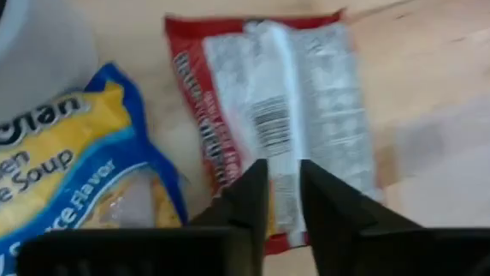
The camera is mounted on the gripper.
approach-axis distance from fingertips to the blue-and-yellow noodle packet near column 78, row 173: 1.4 cm.
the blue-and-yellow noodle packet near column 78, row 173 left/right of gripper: Left.
